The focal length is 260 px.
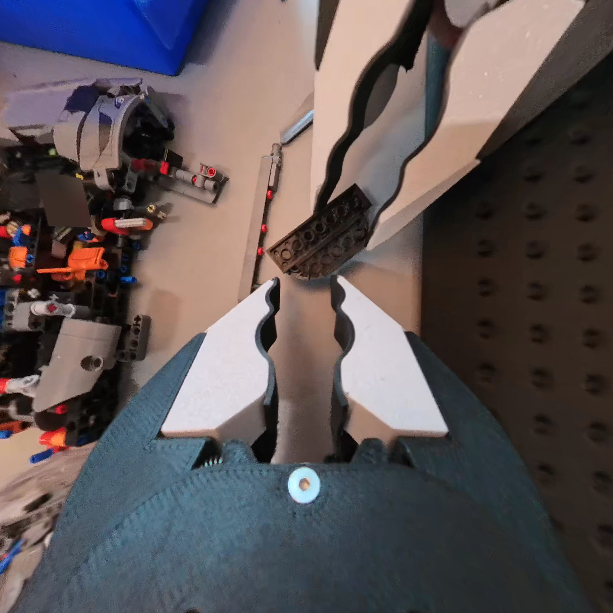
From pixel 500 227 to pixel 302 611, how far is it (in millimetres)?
166

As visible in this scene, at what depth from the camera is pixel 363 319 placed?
99 mm

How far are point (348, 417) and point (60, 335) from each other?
0.483 ft

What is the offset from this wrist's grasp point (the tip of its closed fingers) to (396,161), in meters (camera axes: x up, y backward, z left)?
(0.080, -0.018, -0.059)

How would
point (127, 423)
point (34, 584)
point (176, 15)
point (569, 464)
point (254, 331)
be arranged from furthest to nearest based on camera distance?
point (176, 15) > point (569, 464) > point (254, 331) > point (127, 423) > point (34, 584)

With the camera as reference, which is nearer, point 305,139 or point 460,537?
point 460,537

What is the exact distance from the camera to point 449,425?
0.208 feet

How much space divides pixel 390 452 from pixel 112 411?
17.5cm

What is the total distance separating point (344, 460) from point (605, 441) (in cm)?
12.1

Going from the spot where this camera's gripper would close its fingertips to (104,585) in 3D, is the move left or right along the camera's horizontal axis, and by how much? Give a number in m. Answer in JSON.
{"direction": "left", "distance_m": 0.030}

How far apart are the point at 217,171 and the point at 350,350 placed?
156 mm

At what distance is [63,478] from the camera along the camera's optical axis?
0.535 feet

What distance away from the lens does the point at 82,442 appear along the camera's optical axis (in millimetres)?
145

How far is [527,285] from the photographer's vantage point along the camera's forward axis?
0.427ft

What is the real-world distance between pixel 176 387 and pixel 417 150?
124mm

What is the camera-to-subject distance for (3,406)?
15.3 centimetres

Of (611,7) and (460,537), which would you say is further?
(611,7)

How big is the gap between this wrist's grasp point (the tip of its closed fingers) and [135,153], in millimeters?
160

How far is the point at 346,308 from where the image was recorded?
10.6 cm

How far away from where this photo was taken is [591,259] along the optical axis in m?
0.129

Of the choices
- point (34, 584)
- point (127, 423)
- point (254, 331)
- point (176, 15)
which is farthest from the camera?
point (176, 15)

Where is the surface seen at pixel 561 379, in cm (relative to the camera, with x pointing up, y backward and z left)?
(-3.5, -12.3, -12.1)

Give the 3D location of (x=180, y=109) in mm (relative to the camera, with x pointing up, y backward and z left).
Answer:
(151, -197, 96)

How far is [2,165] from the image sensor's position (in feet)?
0.527

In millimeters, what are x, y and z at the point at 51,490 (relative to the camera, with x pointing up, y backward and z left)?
(-118, -164, 163)

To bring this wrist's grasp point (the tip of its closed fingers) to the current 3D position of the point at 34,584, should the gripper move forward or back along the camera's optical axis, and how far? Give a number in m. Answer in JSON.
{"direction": "back", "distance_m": 0.111}

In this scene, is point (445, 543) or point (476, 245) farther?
point (476, 245)
